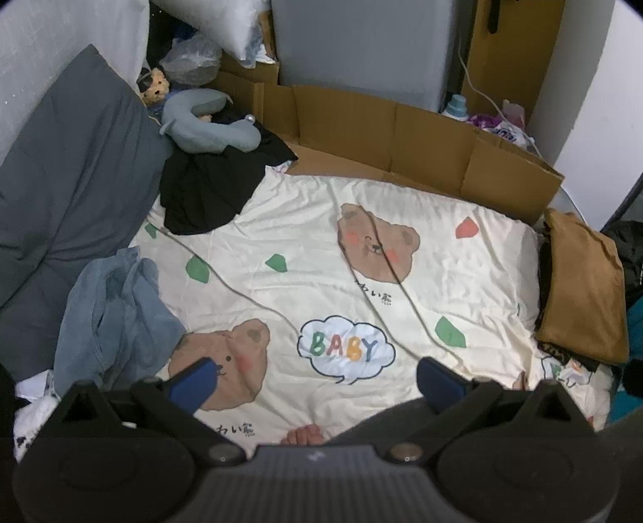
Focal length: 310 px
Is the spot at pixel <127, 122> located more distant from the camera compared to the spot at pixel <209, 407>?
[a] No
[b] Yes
[b] Yes
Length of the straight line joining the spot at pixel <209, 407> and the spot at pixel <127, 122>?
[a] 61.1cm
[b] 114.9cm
[a] 61.1cm
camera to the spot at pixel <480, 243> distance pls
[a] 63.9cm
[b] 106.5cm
[a] 63.9cm
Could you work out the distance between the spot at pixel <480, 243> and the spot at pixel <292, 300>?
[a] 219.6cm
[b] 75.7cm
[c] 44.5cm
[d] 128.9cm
[c] 44.5cm
